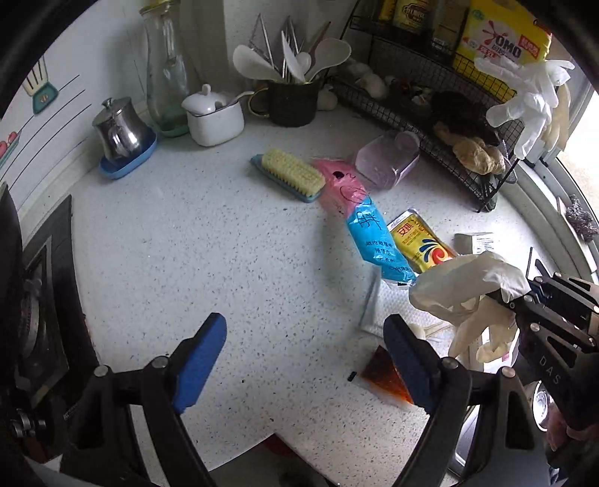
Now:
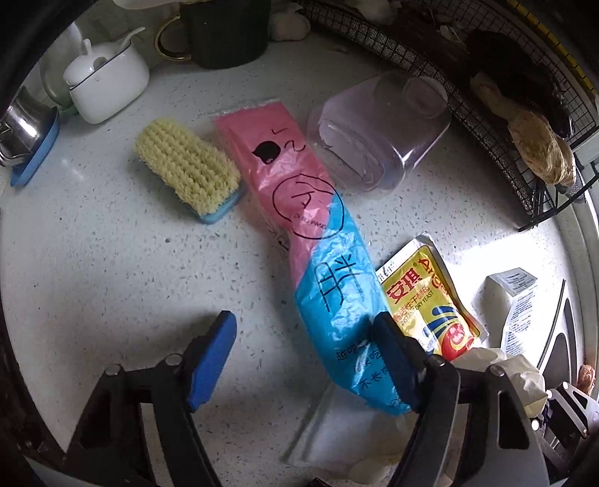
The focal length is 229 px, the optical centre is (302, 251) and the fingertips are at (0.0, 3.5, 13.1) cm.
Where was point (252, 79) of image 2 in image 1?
[311, 135]
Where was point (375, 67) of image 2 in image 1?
[379, 128]
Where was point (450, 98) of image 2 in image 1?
[421, 141]
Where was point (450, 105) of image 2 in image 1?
[421, 145]
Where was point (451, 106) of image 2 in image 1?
[422, 146]
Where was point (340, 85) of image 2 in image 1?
[360, 140]
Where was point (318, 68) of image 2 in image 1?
[346, 129]
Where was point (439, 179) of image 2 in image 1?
[419, 185]
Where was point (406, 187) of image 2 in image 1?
[400, 189]
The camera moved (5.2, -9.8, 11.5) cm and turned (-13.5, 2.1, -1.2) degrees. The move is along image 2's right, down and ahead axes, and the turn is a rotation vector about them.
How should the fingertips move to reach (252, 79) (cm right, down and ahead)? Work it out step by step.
Match in image 1: (311, 135)
Lens distortion: too large to triangulate
Depth ≈ 15.6 cm
Right of the camera ≈ -4.4 cm
Down from the camera ≈ -15.0 cm
From the fingertips = (right, down, depth) − fingertips = (-4.4, -15.0, 15.6) − (0.0, 3.5, 13.1) = (-4.4, -18.5, 2.5) cm
If I closed now, would that point be between the fingertips? no
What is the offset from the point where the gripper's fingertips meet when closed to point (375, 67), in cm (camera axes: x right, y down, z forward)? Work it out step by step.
Match in image 1: (379, 128)
Lens distortion: too large to triangulate
Depth ≈ 17.7 cm
Right of the camera ≈ 7.8 cm
Down from the camera ≈ -19.7 cm
From the fingertips = (right, down, depth) − fingertips = (7.8, -19.7, 17.7) − (0.0, 3.5, 13.1) = (7.8, -23.2, 4.6) cm
If I closed now, would that point be between the fingertips? no
